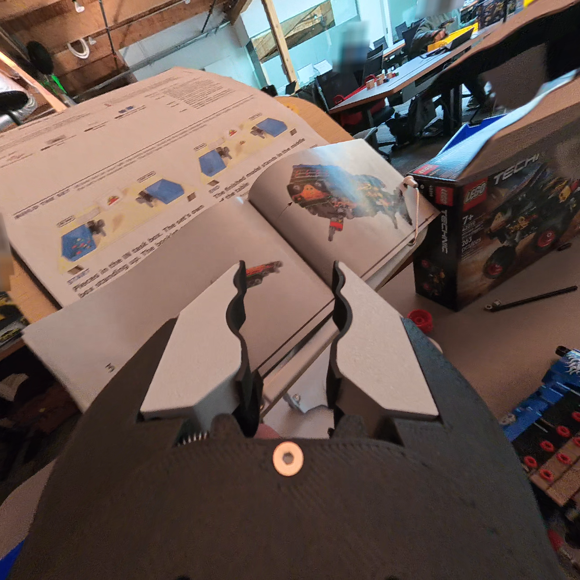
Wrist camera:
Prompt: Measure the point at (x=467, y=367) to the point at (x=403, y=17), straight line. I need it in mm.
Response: Best guess: 7051mm.

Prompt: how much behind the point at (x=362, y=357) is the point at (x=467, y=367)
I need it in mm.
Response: The point at (x=467, y=367) is farther by 214mm.

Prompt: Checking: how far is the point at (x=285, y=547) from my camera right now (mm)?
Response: I'd estimate 39mm.

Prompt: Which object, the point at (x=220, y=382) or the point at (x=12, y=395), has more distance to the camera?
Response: I think the point at (x=12, y=395).

